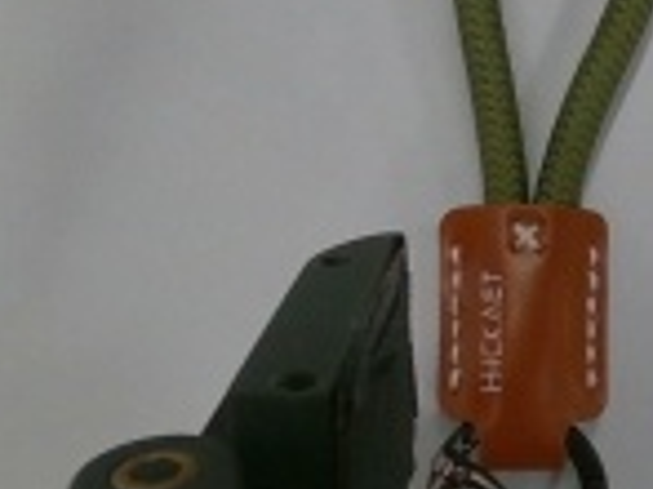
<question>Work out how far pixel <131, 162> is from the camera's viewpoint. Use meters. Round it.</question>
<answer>~0.16 meters</answer>
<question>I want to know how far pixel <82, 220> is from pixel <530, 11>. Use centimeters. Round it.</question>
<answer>~8 centimeters</answer>
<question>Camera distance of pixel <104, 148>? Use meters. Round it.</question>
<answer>~0.16 meters</answer>
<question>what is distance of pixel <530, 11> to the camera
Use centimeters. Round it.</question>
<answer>~16 centimeters</answer>
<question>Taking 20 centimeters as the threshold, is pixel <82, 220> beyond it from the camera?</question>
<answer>no</answer>
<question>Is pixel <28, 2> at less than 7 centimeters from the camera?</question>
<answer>no</answer>
